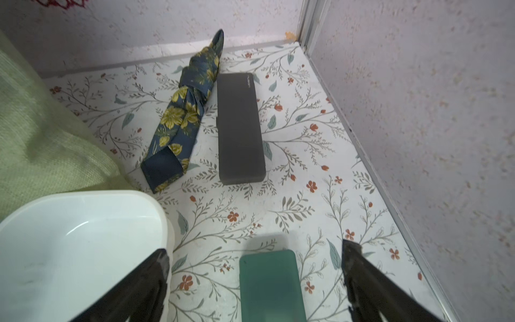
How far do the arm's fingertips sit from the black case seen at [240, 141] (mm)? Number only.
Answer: 204
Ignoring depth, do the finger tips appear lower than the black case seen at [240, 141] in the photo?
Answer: yes
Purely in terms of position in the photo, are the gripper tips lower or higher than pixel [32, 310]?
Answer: higher
